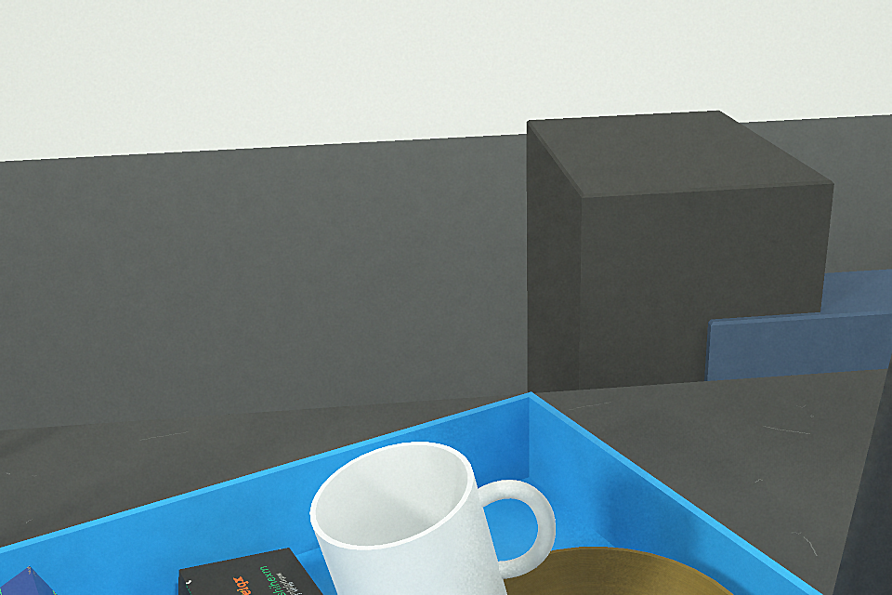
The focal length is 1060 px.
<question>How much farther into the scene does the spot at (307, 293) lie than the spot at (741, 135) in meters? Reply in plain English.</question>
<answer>Estimated 1.391 m.</answer>
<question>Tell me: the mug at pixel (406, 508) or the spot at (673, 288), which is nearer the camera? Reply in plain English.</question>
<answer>The mug at pixel (406, 508) is in front.</answer>
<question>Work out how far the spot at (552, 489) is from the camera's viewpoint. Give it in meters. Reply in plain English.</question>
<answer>0.823 m from the camera.</answer>
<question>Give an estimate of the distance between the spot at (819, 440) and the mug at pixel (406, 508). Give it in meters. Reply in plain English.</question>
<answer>Around 0.434 m.</answer>
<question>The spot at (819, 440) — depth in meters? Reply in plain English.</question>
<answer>Depth: 0.897 m.</answer>
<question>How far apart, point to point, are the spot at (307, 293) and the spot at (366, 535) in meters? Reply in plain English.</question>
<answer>2.523 m</answer>
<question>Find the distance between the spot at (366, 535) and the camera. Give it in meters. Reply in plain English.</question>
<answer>I'd estimate 0.620 m.</answer>
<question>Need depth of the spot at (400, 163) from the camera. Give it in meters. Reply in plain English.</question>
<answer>That's 4.478 m.</answer>
